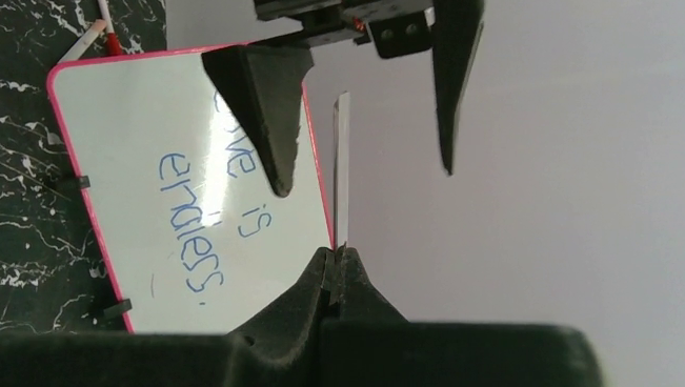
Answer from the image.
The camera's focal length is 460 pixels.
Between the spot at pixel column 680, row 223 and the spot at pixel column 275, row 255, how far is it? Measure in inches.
Approximately 23.2in.

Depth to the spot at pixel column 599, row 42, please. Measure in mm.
It's 677mm away.

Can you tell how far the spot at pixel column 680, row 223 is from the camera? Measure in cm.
It's about 64.2cm away.

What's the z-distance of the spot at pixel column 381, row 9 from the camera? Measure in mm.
That's 208mm.

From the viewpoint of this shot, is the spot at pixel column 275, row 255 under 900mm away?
Yes

